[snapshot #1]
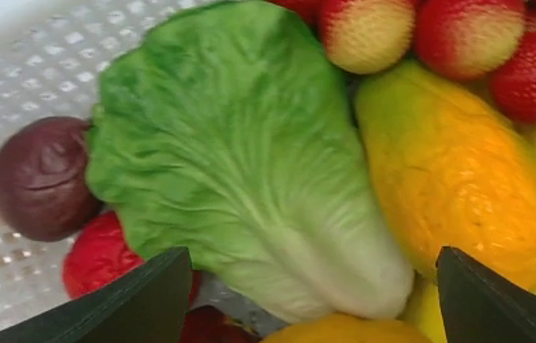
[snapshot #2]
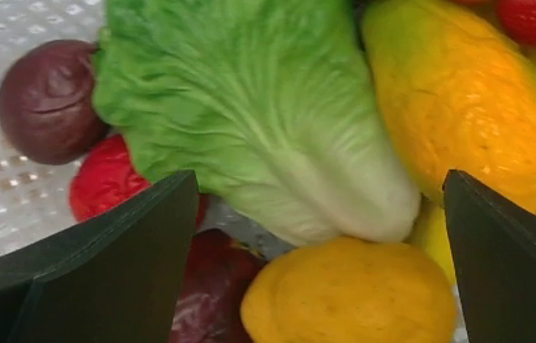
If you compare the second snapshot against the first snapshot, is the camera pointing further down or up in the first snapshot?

up

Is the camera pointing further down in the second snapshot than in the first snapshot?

yes

